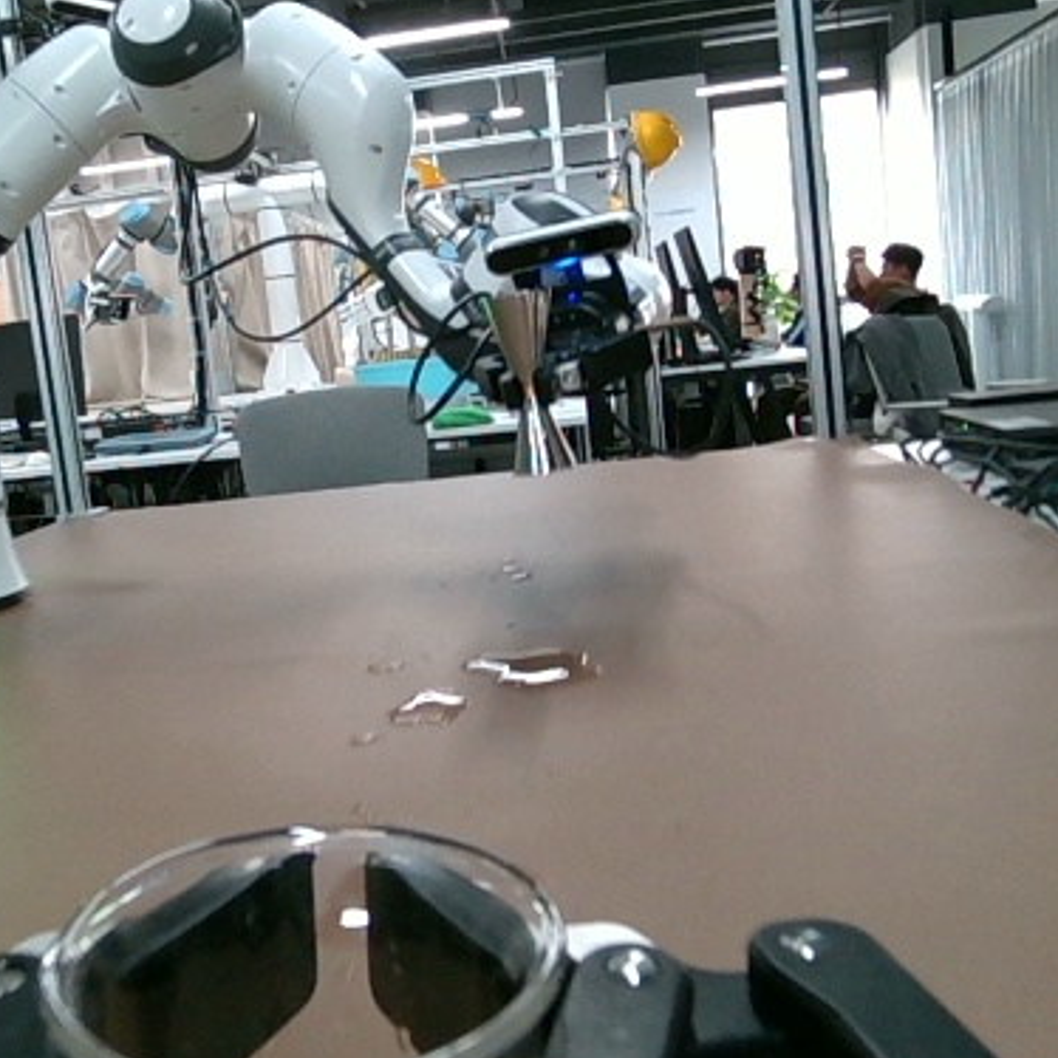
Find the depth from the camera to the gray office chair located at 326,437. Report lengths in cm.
259.9
